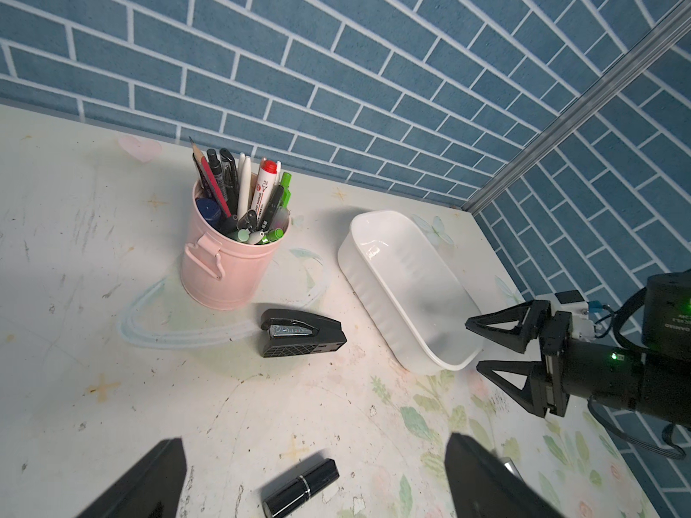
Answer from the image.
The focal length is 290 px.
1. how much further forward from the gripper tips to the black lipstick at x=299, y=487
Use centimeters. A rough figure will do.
10
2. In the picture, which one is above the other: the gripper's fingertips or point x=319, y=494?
the gripper's fingertips
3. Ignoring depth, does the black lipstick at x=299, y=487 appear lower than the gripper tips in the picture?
yes
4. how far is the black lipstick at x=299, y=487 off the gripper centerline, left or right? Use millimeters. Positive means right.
-13
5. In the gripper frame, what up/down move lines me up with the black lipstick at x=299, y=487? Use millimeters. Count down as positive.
195
